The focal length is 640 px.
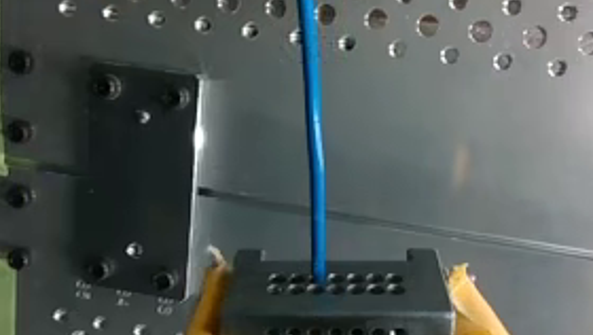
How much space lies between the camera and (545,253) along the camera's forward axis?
0.250 meters

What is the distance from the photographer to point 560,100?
24.0 cm

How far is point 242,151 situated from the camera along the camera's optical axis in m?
0.271

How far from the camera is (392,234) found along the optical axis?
0.861 ft

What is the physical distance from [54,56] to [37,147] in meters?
0.041

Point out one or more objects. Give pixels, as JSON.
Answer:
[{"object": "blue cable", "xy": [312, 87]}]

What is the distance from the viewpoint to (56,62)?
0.926 feet

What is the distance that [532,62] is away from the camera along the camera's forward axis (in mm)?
240

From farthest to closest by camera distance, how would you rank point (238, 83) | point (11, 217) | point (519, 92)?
point (11, 217) → point (238, 83) → point (519, 92)

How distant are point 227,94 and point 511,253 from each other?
0.133 metres

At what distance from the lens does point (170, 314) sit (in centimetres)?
29.0

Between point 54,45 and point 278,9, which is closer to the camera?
point 278,9

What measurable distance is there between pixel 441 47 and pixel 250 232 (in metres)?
0.110

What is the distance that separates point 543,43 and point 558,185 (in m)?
0.055

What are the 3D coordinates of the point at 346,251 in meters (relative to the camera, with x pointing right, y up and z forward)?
(0.021, -0.035, 0.268)

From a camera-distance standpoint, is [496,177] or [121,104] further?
[121,104]

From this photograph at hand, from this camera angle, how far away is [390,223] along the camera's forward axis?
262mm

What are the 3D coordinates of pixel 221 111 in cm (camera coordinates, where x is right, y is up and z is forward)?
(-3.1, 2.3, 27.0)
